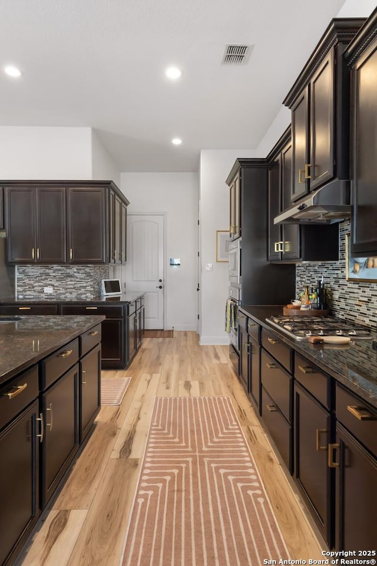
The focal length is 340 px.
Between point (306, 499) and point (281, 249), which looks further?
point (281, 249)

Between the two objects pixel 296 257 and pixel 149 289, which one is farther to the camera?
pixel 149 289

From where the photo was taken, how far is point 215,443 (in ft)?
8.24

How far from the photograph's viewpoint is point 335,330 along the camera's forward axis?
6.93ft

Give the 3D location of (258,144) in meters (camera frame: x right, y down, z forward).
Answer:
(1.12, -2.20, 5.42)

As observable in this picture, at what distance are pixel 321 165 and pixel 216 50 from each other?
189cm

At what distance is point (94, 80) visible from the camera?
3.59 m

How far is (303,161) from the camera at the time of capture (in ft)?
7.50

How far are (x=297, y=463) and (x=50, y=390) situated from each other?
1.36 meters

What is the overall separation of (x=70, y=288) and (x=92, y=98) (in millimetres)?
2466

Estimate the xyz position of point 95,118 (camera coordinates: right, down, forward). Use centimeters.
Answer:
(-124, -217, 452)

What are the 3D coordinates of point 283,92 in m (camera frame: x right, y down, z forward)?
(1.07, -2.16, 3.88)

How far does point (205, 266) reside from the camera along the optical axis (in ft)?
18.9

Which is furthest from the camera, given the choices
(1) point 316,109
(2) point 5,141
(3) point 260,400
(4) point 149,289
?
(4) point 149,289

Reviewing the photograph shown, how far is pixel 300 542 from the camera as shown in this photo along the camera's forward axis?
5.15ft

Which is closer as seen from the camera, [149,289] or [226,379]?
[226,379]

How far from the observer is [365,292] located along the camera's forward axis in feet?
7.49

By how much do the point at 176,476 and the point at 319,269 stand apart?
209 cm

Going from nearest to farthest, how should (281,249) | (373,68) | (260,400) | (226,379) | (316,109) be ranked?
1. (373,68)
2. (316,109)
3. (260,400)
4. (281,249)
5. (226,379)

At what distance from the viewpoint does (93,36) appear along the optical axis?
2908 mm

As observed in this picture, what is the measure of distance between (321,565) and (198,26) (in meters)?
3.58

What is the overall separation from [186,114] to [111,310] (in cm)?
269

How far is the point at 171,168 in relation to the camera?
667 cm
